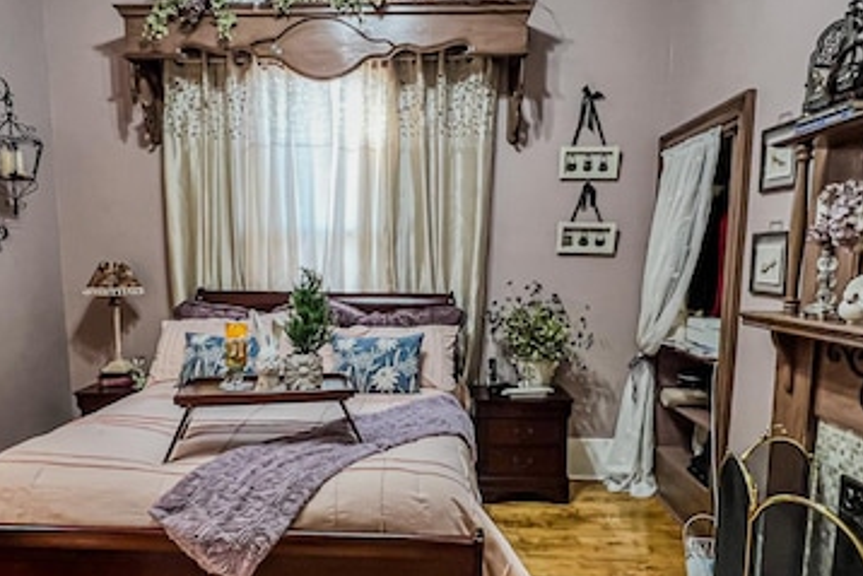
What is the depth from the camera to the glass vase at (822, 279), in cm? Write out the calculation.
Edge pixels: (829, 247), (818, 319)
Real size across the line of sight ≈ 19.7 cm
Size in pixels = √((829 − 818)² + (319 − 247)²) = 73 px
Focal length ≈ 630 px
Distance = focal length × real size / size in pixels = 630 × 19.7 / 73 = 170.0 cm
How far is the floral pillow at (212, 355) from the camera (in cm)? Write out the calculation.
Edge pixels: (183, 358), (257, 358)
Real size across the line of sight ≈ 36.0 cm
Size in pixels = 257 − 183 = 74 px
Distance = focal length × real size / size in pixels = 630 × 36.0 / 74 = 306.5 cm
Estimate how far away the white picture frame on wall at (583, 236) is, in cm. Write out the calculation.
Edge pixels: (556, 237), (618, 239)
Real size across the line of sight ≈ 36.2 cm
Size in pixels = √((618 − 556)² + (239 − 237)²) = 62 px
Distance = focal length × real size / size in pixels = 630 × 36.2 / 62 = 367.8 cm
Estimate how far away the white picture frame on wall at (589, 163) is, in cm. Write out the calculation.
Edge pixels: (559, 163), (621, 163)
Real size across the line of sight ≈ 35.9 cm
Size in pixels = 621 − 559 = 62 px
Distance = focal length × real size / size in pixels = 630 × 35.9 / 62 = 364.8 cm
